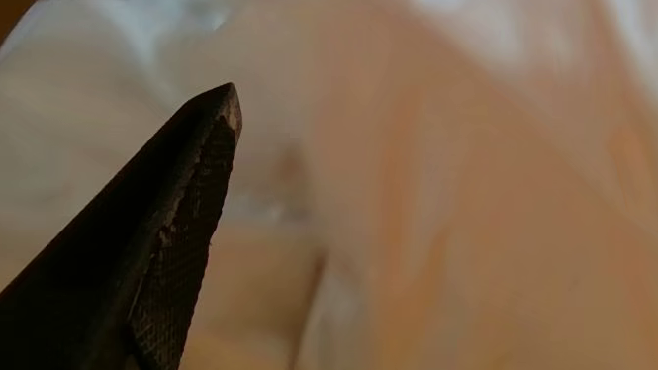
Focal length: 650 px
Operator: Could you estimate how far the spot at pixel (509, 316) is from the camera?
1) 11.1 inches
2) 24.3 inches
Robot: 1
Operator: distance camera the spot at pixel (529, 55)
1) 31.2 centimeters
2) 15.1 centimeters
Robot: 1
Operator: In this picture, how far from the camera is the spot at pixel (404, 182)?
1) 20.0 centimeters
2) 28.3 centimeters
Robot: 2
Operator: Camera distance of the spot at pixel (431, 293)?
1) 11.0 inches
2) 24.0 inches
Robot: 1
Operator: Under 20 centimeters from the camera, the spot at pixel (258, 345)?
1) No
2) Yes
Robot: 1
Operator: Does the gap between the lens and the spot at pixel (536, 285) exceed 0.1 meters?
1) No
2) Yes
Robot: 2
